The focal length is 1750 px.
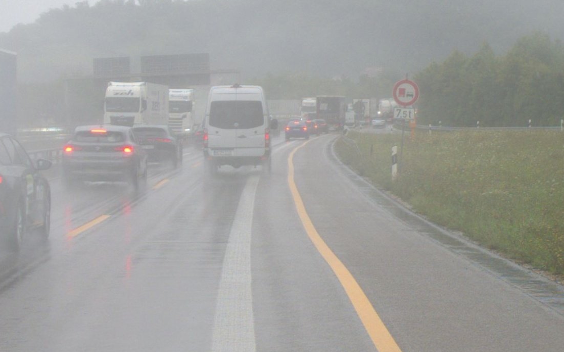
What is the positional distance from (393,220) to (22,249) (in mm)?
29230

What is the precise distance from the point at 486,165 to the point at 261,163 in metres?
6.15

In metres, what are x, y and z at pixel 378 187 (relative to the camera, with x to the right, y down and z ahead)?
(2.66, 0.33, 48.18)

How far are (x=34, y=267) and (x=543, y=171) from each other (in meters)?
30.6

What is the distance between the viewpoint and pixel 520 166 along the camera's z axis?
4764 centimetres

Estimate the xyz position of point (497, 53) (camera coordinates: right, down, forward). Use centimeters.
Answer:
(587, -332, 4768)

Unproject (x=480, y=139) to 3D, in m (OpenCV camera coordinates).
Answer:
(5.43, -1.01, 47.98)

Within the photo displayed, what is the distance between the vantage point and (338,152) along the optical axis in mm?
48405

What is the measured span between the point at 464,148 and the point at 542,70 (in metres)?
3.01

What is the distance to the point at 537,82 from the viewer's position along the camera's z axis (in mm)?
47601

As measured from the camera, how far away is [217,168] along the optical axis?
48473 mm

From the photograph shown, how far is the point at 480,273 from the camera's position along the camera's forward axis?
158 ft

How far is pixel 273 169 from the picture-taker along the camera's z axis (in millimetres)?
48272

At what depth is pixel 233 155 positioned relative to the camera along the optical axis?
50248 mm

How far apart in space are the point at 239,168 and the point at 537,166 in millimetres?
8116

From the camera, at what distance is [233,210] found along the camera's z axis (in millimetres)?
50271

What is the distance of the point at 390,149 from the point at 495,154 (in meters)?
2.88

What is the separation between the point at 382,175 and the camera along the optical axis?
4823 centimetres
